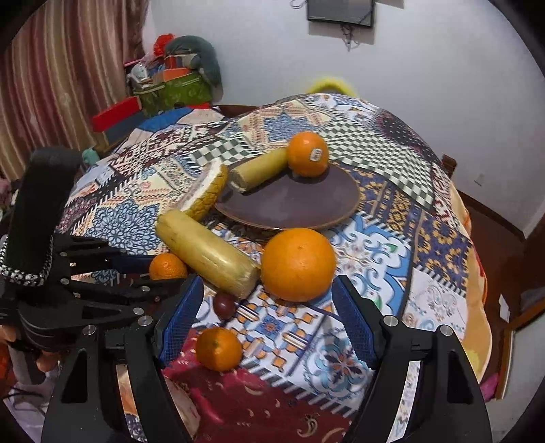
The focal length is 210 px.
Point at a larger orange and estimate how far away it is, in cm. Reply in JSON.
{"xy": [298, 259], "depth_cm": 15.2}
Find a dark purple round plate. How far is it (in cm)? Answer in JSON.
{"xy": [284, 202], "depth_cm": 26.0}
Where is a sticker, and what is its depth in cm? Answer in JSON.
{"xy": [316, 153], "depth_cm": 26.6}
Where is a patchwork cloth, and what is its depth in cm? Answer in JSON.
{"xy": [402, 249], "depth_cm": 20.4}
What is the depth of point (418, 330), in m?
0.062
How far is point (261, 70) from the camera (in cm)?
122.2
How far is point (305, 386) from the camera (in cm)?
11.9
